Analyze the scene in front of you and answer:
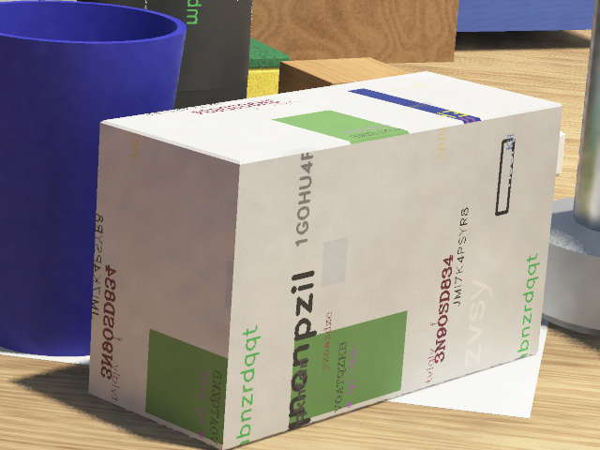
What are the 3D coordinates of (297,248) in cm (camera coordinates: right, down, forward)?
(-0.1, 0.7, 66.4)

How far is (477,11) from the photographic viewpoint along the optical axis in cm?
131.5

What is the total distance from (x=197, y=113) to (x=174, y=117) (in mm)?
10

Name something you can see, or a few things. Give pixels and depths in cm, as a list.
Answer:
- cup [65,151]: 70.8 cm

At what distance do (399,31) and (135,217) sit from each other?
24.37 inches

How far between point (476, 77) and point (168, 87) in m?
0.55

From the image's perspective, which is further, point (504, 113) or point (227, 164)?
point (504, 113)

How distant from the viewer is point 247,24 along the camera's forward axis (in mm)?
993

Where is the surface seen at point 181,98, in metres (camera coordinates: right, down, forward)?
(-0.053, -0.056, 0.971)

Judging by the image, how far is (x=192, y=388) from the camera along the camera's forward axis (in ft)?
2.18

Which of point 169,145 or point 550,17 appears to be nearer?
point 169,145

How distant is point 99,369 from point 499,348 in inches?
5.72

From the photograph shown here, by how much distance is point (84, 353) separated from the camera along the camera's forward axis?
737 mm

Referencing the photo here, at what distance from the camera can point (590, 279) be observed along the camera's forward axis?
2.587 feet

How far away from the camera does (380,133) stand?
2.246ft

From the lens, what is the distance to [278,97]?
726 millimetres

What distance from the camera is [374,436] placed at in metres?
0.68

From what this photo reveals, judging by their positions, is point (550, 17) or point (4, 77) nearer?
point (4, 77)
